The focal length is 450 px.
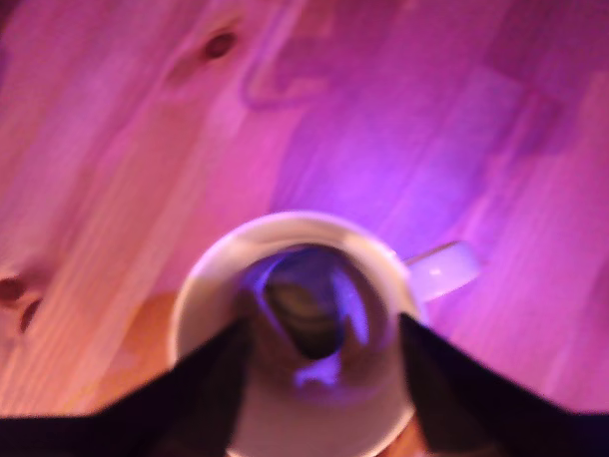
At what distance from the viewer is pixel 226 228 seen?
221mm

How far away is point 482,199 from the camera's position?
0.215m

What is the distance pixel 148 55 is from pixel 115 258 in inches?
4.10

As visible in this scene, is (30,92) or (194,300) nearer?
(194,300)

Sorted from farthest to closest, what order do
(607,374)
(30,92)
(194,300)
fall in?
(30,92), (607,374), (194,300)

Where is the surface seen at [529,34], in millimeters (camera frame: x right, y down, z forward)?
(108, -94, 220)

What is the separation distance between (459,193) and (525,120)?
47mm

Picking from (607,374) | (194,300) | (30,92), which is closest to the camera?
(194,300)

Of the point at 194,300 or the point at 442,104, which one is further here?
the point at 442,104

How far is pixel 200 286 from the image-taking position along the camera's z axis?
0.477 feet

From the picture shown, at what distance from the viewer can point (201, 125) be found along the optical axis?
22.6 centimetres

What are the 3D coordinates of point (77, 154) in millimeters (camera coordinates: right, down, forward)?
(-114, -37, 228)

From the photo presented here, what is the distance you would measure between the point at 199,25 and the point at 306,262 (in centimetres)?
13.3

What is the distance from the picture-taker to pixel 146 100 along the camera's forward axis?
22.8 centimetres

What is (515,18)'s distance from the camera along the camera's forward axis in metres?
0.221

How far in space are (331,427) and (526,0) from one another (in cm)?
21.4

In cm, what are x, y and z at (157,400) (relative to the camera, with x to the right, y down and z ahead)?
(-2.8, 3.3, 8.7)

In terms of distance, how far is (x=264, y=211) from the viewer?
0.221 metres

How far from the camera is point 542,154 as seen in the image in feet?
0.705

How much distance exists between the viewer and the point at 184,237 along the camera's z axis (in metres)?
0.222

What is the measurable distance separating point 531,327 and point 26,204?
25.0 centimetres

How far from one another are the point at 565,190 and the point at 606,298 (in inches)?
2.07
